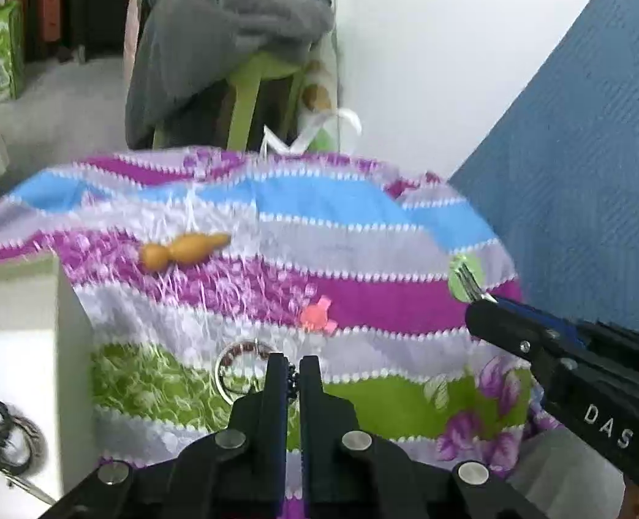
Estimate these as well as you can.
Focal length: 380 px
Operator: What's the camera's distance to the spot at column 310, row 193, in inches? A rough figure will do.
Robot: Around 16 inches.
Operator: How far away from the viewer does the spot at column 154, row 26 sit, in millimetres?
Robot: Around 611 millimetres.
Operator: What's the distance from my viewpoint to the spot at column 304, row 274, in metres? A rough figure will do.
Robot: Around 0.37 metres.
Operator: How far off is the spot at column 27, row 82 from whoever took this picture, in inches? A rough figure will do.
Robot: Around 40 inches.
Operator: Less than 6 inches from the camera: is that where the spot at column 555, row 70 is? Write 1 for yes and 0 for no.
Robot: 0
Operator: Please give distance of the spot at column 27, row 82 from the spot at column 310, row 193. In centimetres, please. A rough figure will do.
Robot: Around 139 centimetres.
